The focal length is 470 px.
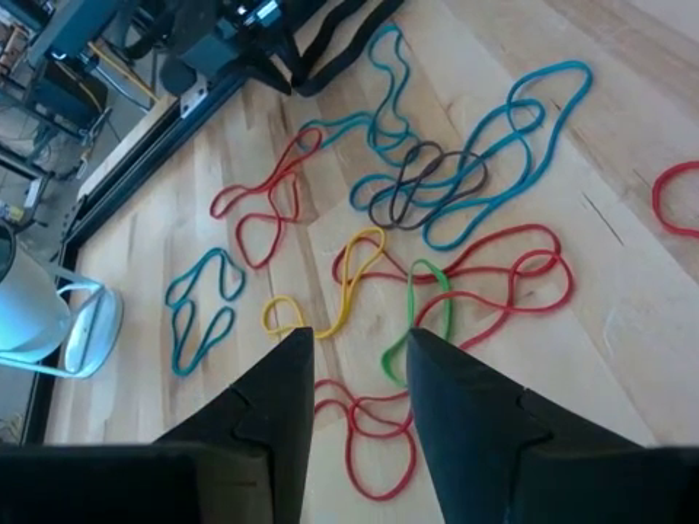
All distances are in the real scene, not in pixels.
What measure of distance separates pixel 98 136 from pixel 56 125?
347 millimetres

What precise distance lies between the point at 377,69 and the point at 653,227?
25.8cm

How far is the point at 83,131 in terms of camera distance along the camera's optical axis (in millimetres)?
3844

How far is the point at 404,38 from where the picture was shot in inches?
15.60

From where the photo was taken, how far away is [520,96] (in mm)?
297

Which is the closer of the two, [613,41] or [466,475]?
[466,475]

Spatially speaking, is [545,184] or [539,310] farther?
[545,184]

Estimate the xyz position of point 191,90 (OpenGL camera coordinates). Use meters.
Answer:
(-0.202, 0.218, -0.589)

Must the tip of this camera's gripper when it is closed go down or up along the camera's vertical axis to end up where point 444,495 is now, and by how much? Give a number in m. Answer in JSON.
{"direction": "down", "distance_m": 0.022}

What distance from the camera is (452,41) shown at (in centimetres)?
35.7

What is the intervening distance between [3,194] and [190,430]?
4597 millimetres

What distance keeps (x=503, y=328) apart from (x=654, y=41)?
0.565 feet

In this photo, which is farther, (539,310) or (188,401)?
(188,401)

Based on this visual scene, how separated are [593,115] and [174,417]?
36.0 cm

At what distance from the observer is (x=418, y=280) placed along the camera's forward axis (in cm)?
28.5

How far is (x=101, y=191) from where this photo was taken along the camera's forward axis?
26.83 inches

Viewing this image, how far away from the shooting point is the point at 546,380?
0.219m

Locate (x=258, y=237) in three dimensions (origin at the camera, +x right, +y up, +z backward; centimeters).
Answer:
(-7.9, 2.1, -40.5)

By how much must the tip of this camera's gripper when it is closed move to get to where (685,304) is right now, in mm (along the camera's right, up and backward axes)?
(134, 2, -90)

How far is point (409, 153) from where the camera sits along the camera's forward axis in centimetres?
33.4

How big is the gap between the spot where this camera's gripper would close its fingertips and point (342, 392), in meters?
0.184

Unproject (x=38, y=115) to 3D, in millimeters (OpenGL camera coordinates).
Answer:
(-2461, 1160, -3558)

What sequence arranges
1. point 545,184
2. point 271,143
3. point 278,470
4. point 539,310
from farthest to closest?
1. point 271,143
2. point 545,184
3. point 539,310
4. point 278,470

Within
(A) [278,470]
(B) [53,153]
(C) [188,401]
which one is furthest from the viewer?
(B) [53,153]

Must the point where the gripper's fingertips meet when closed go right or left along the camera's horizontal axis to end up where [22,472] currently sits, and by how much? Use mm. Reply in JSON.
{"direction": "left", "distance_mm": 27}

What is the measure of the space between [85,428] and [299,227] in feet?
1.009

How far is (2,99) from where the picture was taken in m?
3.405
